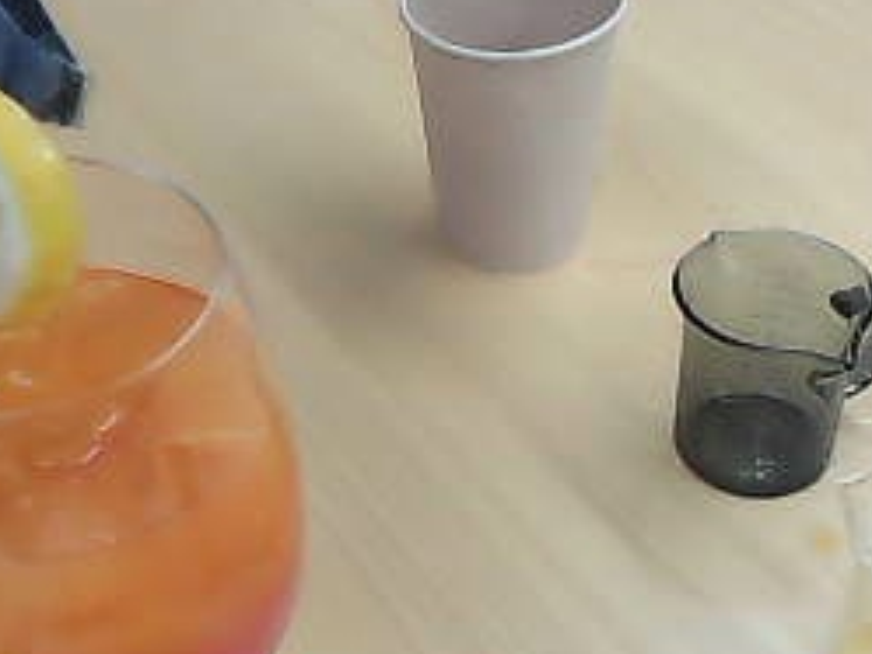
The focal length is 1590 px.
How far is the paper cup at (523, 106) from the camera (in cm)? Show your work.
Physical size: about 5.9 cm
Endpoints: (421, 106), (604, 106)
Apparent size = 604 - 421 = 183 px
Distance from the camera = focal length * physical size / apparent size = 1590 * 5.9 / 183 = 51.3 cm
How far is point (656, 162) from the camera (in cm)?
61.2
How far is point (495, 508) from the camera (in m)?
0.483
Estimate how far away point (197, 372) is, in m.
0.244
